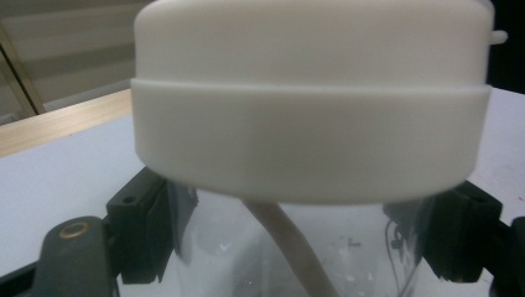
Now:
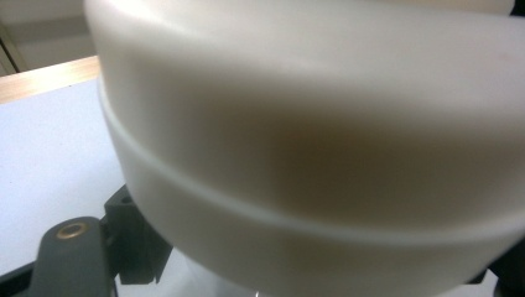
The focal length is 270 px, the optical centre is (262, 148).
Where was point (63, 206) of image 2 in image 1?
hidden
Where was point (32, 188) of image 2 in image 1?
[21, 257]
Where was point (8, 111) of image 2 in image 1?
[6, 166]
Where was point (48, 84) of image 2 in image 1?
[52, 130]
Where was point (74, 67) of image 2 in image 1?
[79, 110]
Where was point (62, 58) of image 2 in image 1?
[74, 91]
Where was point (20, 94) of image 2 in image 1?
[23, 142]
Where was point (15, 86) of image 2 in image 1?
[19, 133]
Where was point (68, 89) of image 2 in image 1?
[69, 138]
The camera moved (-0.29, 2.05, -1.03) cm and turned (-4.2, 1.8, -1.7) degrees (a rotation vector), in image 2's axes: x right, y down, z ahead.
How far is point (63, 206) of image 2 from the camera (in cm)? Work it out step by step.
In image 1: hidden, so can't triangulate
Depth by eye: about 14.3 cm
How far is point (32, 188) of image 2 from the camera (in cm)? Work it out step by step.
In image 1: (21, 257)
Lens distortion: small
Without the rotation = (21, 257) rotated by (4.2, -1.8, 1.7) degrees = (9, 230)
Shift in y = 230 - 188 = 42 px
Pixels from centre = 230 - 148 = 82 px
Depth = (focal length * move down - pixels from centre * move ahead) / shift = (270 * 2.05 - 82 * (-1.03)) / 42 = (553.5 - (-84.46)) / 42 = 637.96 / 42 = 15.2 cm
